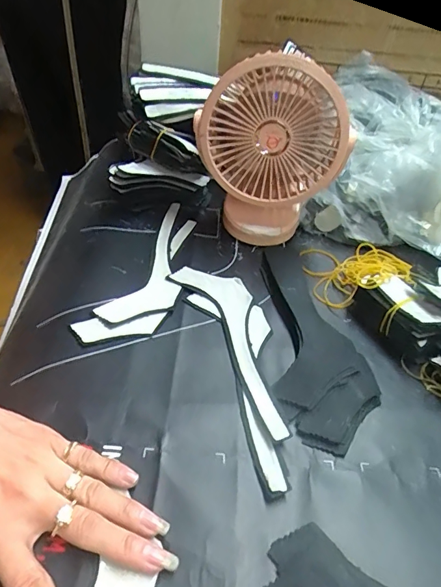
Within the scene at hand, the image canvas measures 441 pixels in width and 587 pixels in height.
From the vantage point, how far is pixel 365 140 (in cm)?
47.1

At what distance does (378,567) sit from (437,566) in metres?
0.034

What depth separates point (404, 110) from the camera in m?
0.498

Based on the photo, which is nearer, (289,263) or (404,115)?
(289,263)

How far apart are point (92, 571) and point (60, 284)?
26.6 centimetres

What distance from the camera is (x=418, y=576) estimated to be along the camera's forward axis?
0.243 meters

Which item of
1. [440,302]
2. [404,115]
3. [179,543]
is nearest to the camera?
[179,543]

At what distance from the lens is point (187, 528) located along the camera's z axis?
0.255 meters

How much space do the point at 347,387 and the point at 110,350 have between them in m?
0.181

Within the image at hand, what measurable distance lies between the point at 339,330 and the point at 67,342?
0.220 meters

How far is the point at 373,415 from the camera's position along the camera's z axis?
316 mm

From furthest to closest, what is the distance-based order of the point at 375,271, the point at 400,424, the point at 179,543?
the point at 375,271 → the point at 400,424 → the point at 179,543

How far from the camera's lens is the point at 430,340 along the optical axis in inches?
13.28

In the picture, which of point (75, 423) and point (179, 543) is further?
point (75, 423)

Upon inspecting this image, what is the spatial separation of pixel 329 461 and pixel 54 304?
0.930 ft

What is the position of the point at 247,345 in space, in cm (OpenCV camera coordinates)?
(2.1, 4.2, 35.0)

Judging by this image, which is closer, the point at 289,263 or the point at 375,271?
the point at 375,271

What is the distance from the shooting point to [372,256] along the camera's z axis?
43.2 centimetres

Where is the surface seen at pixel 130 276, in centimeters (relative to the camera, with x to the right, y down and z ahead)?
(-8.3, -1.6, 40.5)

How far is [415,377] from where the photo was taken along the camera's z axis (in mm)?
344

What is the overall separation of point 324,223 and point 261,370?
0.199 meters

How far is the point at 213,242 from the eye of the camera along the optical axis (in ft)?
1.492

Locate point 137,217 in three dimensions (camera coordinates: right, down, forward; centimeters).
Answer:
(-8.7, -8.0, 46.5)
